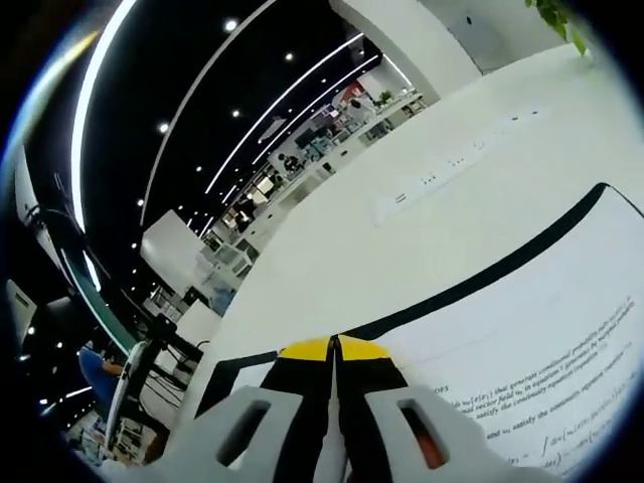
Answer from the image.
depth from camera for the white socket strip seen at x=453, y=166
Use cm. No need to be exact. The white socket strip seen at x=453, y=166 sits about 21 cm away.
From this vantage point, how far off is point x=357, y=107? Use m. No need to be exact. The camera is 3.57 m from point x=357, y=107.
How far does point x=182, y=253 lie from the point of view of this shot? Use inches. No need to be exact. 140 in from the camera.
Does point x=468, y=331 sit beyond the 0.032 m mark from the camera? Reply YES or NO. YES
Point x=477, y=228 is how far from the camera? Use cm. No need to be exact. I'd say 13 cm.
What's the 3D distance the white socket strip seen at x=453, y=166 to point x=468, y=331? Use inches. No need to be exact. Best guess: 8 in.
